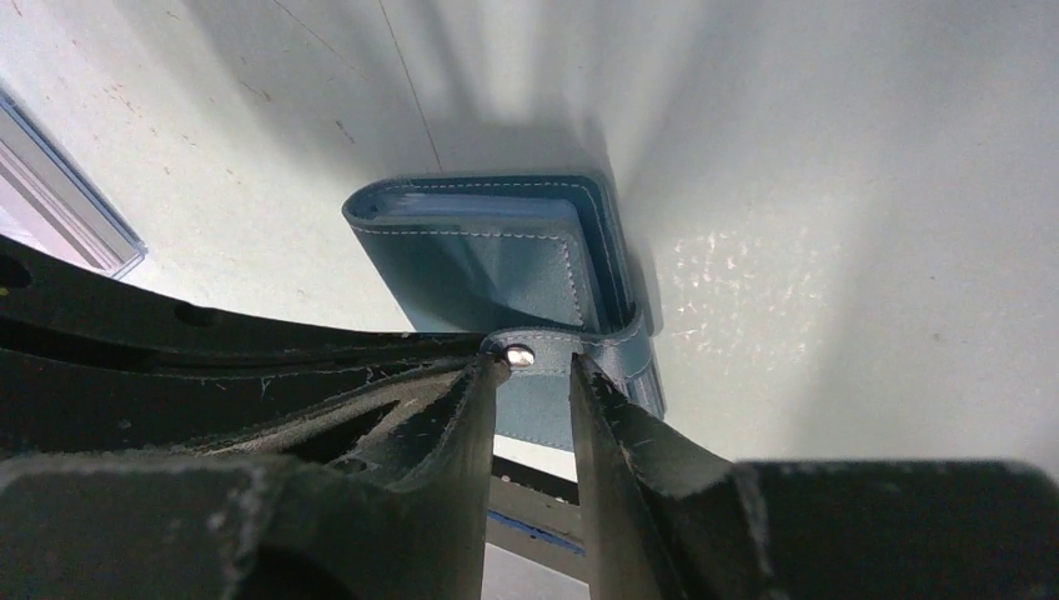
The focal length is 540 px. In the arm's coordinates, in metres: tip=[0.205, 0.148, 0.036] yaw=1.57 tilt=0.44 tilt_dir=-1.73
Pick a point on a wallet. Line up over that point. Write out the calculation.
Wallet: pixel (495, 249)
Spot straight below the gripper: (542, 346)
Error right in the image ~ -0.015 m
Error up in the image ~ 0.029 m
Image right, in the arm's axes = (cos(yaw), sin(yaw)) = (cos(1.57), sin(1.57)) = (0.001, 1.000)
Image up, in the arm's axes = (-sin(yaw), cos(yaw)) = (-1.000, 0.001)
Move = error right * image right + error up * image up = -0.015 * (0.001, 1.000) + 0.029 * (-1.000, 0.001) = (-0.029, -0.015) m
New position = tip + move = (0.205, 0.148) + (-0.029, -0.015) = (0.176, 0.133) m
Distance to move = sqrt((-0.029)**2 + (-0.015)**2) = 0.033 m
Lined up before moving (within 0.02 m)? 0.033 >= 0.02, so no
